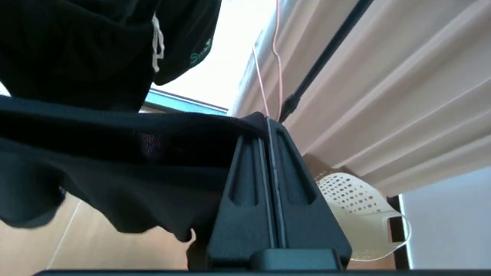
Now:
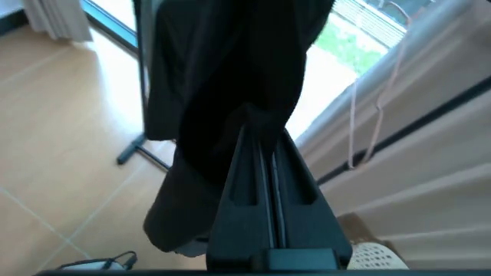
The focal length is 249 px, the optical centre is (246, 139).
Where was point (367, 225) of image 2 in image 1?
[321, 160]
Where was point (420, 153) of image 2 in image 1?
[342, 80]
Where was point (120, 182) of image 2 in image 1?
[66, 221]
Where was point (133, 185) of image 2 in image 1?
[82, 218]
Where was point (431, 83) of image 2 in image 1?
[328, 10]
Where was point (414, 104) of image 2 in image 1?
[321, 35]
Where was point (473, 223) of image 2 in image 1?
[401, 124]
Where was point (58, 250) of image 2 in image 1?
out of view
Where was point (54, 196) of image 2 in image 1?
out of view
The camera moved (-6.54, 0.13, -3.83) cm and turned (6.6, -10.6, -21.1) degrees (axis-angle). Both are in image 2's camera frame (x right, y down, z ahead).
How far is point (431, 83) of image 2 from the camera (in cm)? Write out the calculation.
Same point in image 1: (328, 10)
Lens distortion: small
With the camera's turn undone = (328, 10) rotated by (-6.6, 10.6, 21.1) degrees = (416, 81)
Disparity in x = 416 − 431 = -15 px
Pixels from centre = 416 − 246 = 170 px
Depth = (focal length × move right − pixels from centre × move ahead) / disparity = (249 × (-6.54) − 170 × (-3.83)) / (-15) = (-1628.46 − (-651.1)) / (-15) = -977.36 / (-15) = 65.2 cm
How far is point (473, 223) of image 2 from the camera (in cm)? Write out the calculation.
Same point in image 1: (401, 124)
Lens distortion: small
With the camera's turn undone = (401, 124) rotated by (-6.6, 10.6, 21.1) degrees = (464, 228)
Disparity in x = 464 − 473 = -9 px, too small to triangulate
Depth ≈ 82.0 cm
